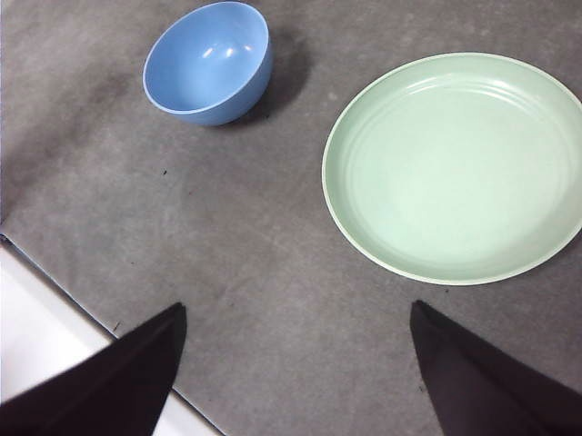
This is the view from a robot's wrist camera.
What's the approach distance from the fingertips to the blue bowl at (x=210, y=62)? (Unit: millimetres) For the fingertips to be even with the blue bowl at (x=210, y=62), the arm must advance 381 mm.
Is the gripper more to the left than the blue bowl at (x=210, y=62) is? no
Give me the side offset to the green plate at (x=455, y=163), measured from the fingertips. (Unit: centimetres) Centering the tool tip on the green plate at (x=455, y=163) calls for a sideways translation of 12.7 cm to the right.
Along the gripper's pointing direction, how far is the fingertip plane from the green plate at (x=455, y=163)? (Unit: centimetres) The along-axis distance from the fingertips to the green plate at (x=455, y=163) works out to 22.3 cm.
